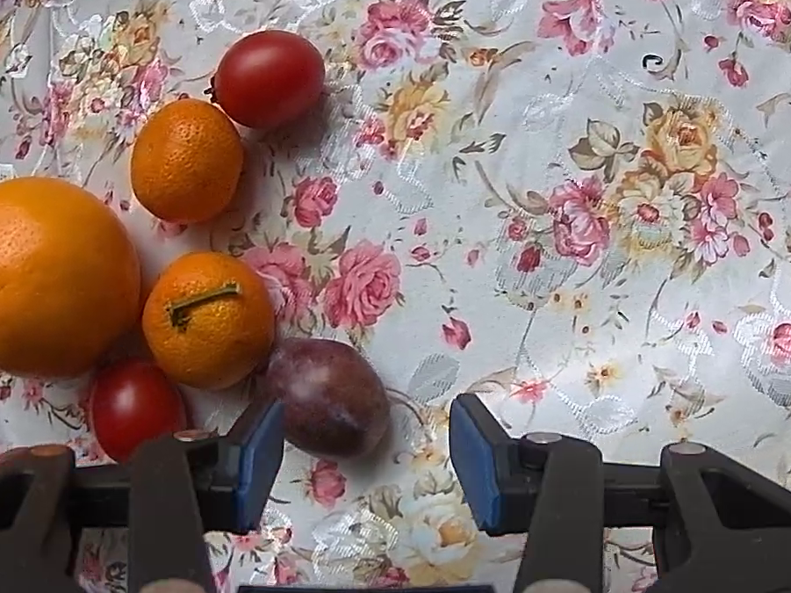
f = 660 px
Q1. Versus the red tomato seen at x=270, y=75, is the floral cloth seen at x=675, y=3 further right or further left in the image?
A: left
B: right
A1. B

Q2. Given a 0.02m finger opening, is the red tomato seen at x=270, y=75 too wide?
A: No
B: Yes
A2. B

